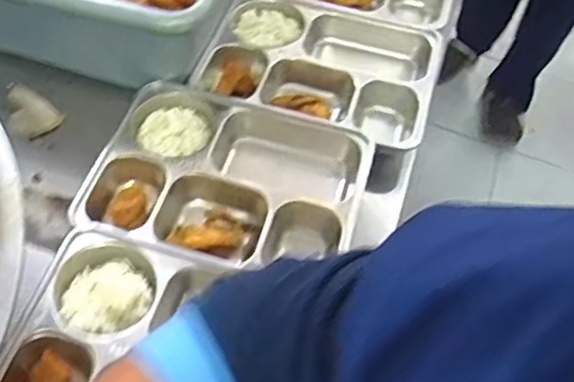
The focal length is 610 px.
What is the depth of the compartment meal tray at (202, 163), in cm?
69.7
